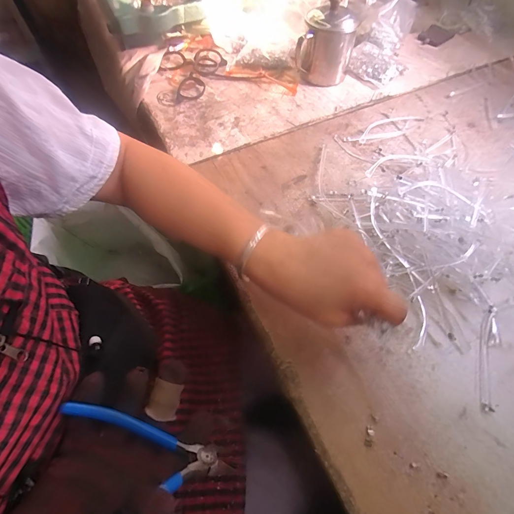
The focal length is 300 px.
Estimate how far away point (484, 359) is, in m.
0.323
